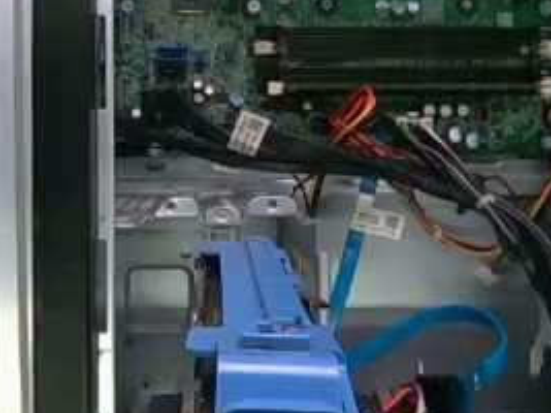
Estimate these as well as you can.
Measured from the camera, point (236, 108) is 429 mm away.
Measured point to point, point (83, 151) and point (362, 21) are 213 mm apart.
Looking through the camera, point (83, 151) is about 270 mm away.
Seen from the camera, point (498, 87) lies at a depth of 435 mm.
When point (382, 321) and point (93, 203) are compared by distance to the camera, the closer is point (93, 203).
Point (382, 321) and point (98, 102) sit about 246 mm from each other.
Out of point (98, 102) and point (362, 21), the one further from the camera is point (362, 21).
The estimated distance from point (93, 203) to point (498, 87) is 247 mm.
